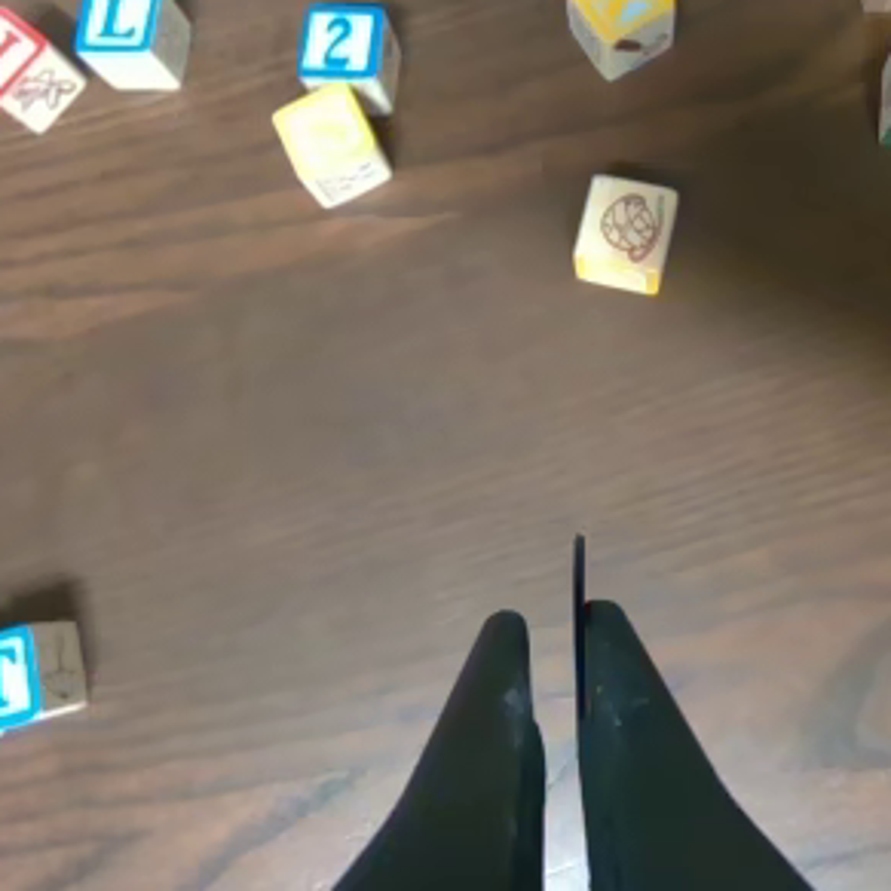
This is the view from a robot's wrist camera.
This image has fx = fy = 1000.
**I'm about to grab the yellow cube @ [329, 136]. How wide is it?**
30 mm.

